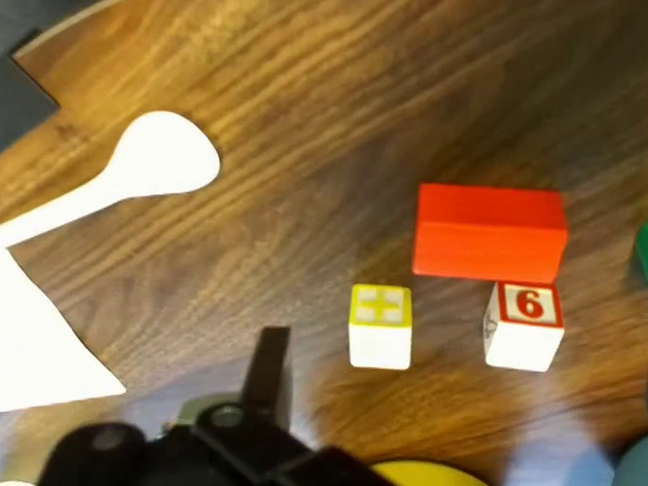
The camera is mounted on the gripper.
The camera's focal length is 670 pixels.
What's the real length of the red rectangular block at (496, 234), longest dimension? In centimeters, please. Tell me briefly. Roughly 5.9 centimetres at its longest.
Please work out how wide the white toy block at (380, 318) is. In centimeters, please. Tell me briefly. About 3.0 centimetres.
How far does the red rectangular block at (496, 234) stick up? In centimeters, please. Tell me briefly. I'd say 3.0 centimetres.
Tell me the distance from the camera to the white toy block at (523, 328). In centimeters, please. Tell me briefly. Close to 30.4 centimetres.
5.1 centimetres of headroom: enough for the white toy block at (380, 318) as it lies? yes
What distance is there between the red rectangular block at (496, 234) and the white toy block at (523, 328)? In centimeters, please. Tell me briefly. I'd say 5.8 centimetres.
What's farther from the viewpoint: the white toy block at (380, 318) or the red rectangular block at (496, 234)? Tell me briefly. Looks like the white toy block.
